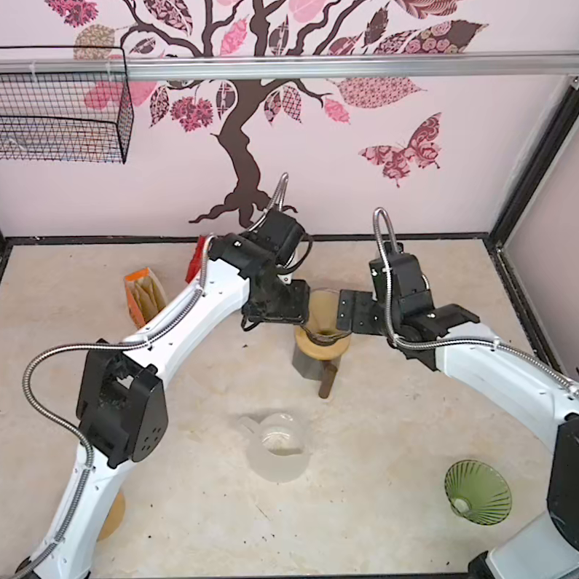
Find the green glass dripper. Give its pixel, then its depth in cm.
(476, 491), 84.4 cm
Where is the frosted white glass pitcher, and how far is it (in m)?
(278, 448), 0.916 m
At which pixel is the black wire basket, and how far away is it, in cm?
(77, 97), 95.4 cm
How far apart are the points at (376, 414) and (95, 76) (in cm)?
78.5
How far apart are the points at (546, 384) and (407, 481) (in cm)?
43.1
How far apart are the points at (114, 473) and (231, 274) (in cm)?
26.8
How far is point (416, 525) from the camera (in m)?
0.837
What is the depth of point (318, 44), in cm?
93.6
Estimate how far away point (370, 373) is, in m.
1.010
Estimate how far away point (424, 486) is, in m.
0.883
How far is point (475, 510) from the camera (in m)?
0.839
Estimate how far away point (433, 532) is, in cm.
83.1
